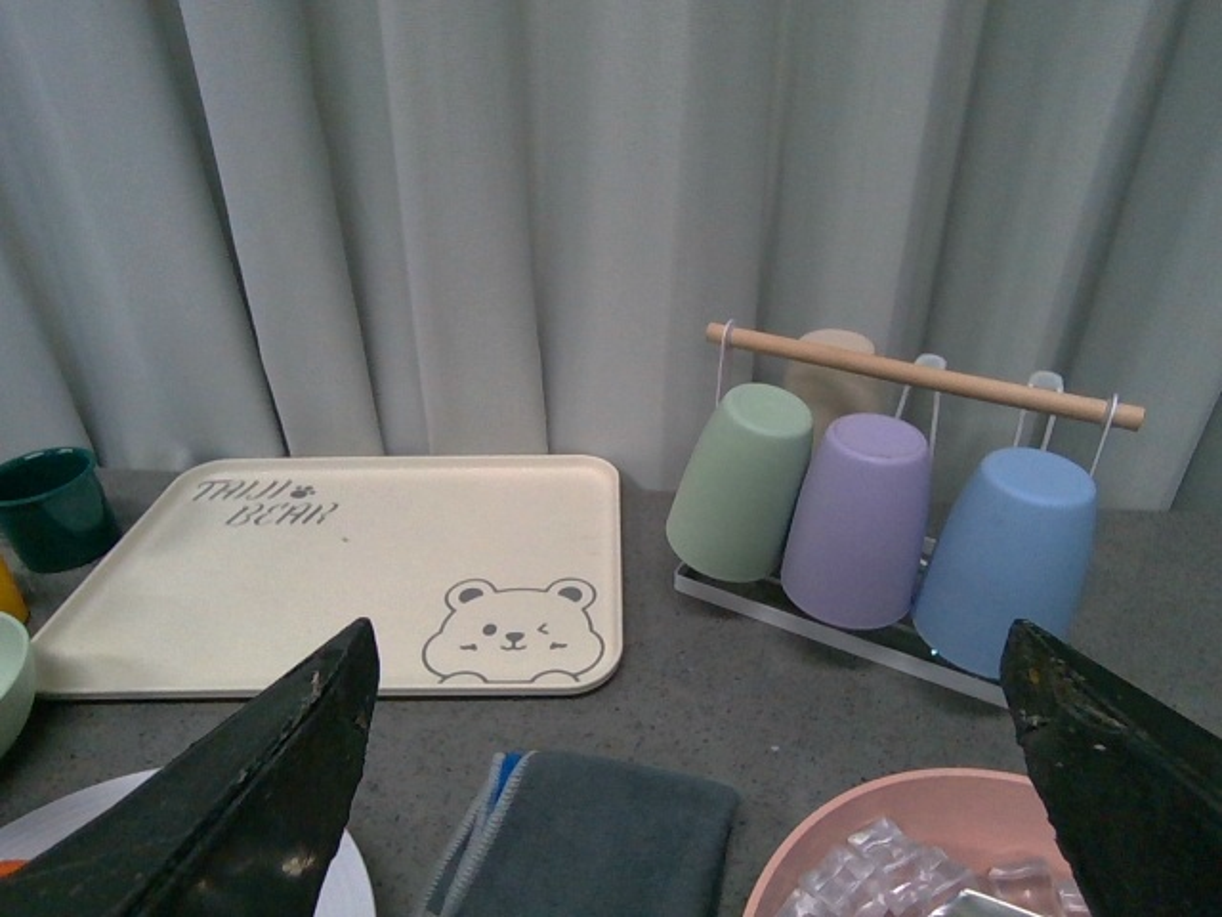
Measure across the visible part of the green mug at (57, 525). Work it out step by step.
Actual span: about 9.5 cm
Endpoints: (33, 453), (71, 567)
Span in pixels = sqrt((71 - 33)^2 + (567 - 453)^2) = 120 px
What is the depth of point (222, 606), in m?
0.53
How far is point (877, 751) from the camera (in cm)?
42.1
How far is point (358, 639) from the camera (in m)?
0.09
